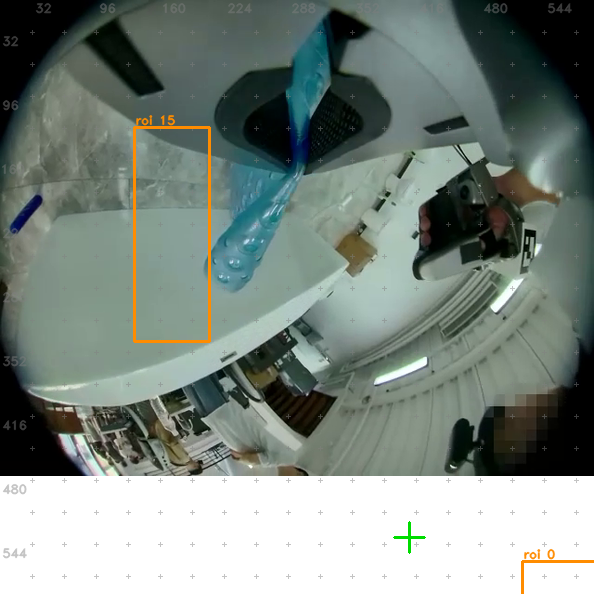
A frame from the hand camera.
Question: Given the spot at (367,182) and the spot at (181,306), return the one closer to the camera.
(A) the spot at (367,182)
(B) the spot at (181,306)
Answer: B

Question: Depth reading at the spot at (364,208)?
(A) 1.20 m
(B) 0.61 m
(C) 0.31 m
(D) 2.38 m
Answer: D

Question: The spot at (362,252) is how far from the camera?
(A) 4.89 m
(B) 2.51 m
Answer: B

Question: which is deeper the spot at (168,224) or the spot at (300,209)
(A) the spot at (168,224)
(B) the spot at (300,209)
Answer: B

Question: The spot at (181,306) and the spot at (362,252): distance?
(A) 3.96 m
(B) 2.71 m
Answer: B

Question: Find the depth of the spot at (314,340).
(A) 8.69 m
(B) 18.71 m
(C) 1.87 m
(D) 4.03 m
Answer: D

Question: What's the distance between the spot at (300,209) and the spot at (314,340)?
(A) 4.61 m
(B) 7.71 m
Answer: A

